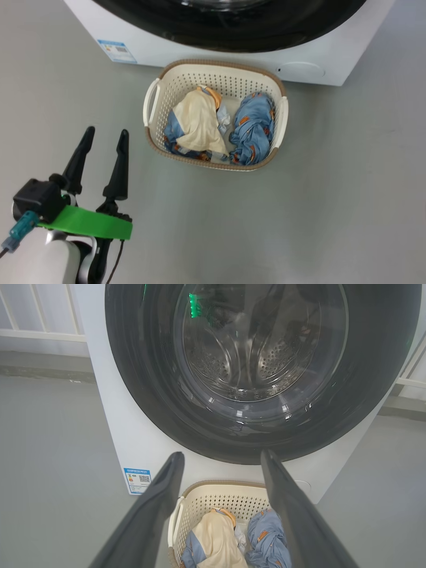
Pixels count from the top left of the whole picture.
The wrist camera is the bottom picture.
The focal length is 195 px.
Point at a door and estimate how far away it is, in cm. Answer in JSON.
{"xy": [145, 383], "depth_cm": 33.2}
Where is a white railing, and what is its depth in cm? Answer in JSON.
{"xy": [27, 333], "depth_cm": 101.3}
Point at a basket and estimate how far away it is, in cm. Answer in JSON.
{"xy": [220, 498], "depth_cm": 51.2}
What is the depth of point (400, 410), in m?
1.23
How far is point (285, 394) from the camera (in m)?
0.42
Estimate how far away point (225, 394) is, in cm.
41.9
